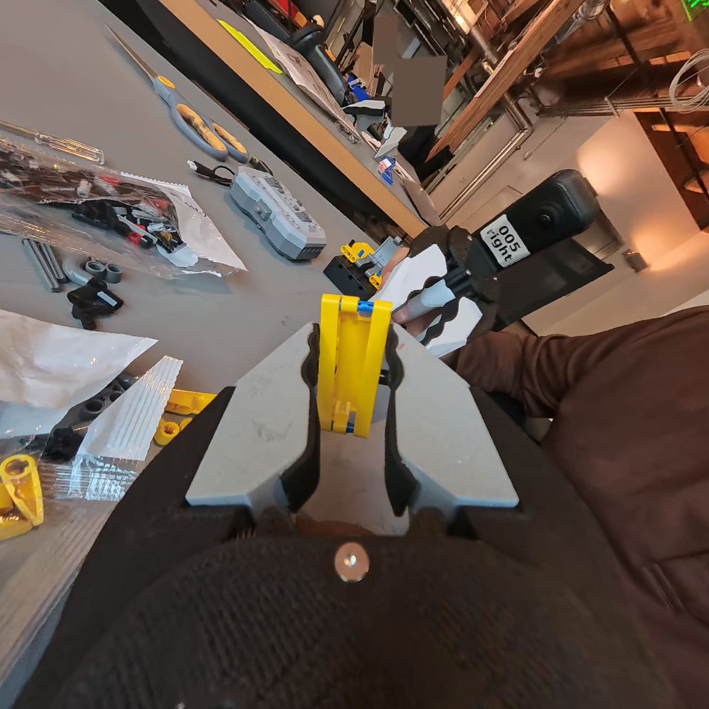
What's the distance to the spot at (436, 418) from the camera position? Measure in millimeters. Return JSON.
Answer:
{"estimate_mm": 83}
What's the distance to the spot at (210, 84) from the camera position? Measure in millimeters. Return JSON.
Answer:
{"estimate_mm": 470}
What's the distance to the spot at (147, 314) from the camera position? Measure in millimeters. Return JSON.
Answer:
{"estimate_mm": 167}
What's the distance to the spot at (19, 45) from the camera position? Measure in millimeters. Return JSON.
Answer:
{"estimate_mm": 236}
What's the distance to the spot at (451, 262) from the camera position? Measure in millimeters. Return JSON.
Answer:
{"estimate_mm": 247}
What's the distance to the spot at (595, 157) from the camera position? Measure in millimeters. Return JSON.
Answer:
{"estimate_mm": 4346}
